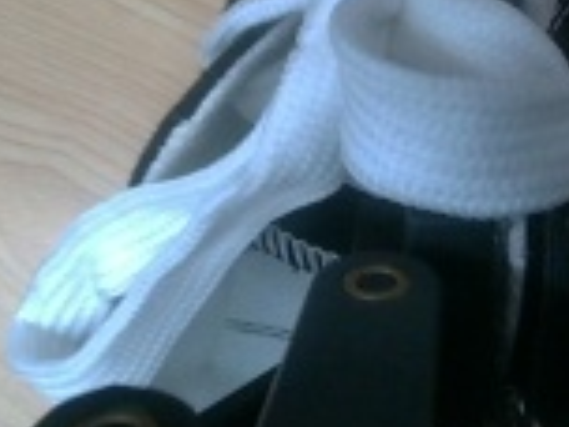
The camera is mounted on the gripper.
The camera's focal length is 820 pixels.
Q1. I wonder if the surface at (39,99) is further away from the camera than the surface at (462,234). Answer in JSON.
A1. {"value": true}

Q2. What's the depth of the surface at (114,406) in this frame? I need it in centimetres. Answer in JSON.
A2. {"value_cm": 6.6}

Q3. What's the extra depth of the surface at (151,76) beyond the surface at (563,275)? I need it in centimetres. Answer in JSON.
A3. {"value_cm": 11.3}

